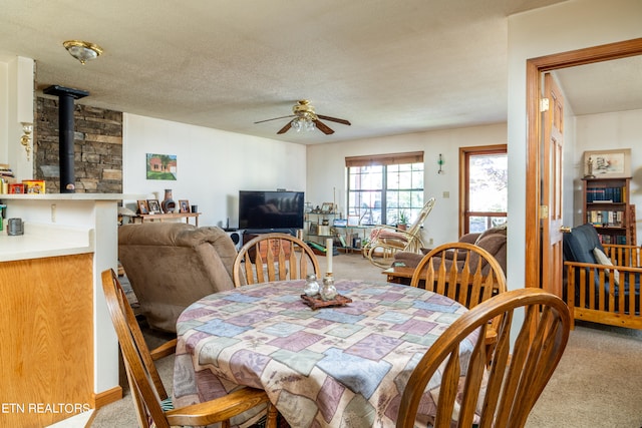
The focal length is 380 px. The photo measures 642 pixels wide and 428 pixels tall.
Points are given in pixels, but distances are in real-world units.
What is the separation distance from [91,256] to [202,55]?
210cm

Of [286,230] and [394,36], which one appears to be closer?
[394,36]

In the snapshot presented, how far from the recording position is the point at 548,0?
7.64 ft

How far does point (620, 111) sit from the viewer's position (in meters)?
5.08

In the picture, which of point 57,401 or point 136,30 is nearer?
point 57,401

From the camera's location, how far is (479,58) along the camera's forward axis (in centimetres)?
335

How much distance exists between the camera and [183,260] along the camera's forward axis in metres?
2.48

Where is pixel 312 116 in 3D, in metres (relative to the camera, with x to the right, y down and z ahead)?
(-0.10, -1.19, 4.61)

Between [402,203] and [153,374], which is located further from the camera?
[402,203]

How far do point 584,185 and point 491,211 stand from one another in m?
1.46

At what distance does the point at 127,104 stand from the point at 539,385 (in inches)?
214

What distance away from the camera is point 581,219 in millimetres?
5285

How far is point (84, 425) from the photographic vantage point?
1824mm

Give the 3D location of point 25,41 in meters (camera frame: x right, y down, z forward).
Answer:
(-2.36, -1.38, 3.03)

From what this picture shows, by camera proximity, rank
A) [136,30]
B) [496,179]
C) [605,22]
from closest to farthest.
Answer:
[605,22]
[136,30]
[496,179]

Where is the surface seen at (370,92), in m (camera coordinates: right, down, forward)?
(0.58, -1.41, 4.39)

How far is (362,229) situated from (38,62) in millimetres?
5646

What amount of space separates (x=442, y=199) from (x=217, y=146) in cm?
407

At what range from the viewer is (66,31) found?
285 cm

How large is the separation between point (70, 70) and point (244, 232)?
11.9ft

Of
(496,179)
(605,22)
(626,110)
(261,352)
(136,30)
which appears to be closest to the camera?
(261,352)

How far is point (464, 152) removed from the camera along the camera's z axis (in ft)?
21.2

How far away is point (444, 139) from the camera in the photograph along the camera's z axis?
6.61 meters
